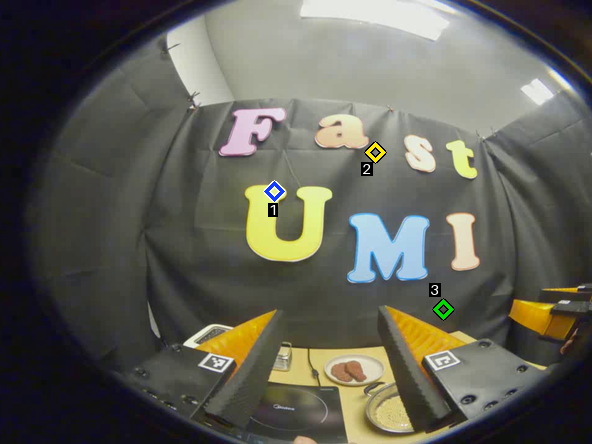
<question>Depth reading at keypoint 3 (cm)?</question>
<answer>62.8 cm</answer>
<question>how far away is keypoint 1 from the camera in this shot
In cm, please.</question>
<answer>82.3 cm</answer>
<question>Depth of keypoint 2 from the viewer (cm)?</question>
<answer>87.8 cm</answer>
